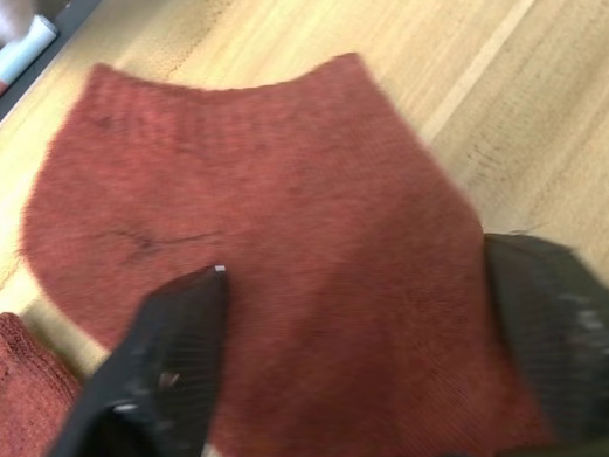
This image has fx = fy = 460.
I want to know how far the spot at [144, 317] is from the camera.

77 millimetres

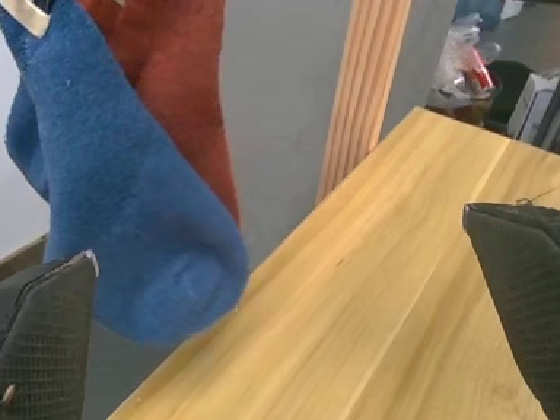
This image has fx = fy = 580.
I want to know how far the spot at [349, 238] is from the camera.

397 millimetres

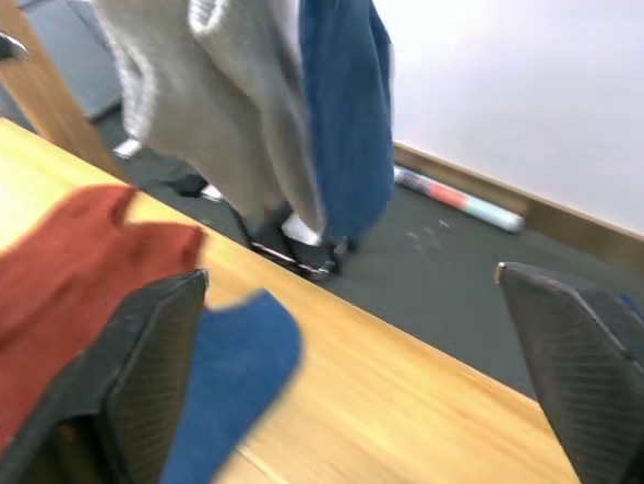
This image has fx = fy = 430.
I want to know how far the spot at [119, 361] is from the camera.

63 millimetres

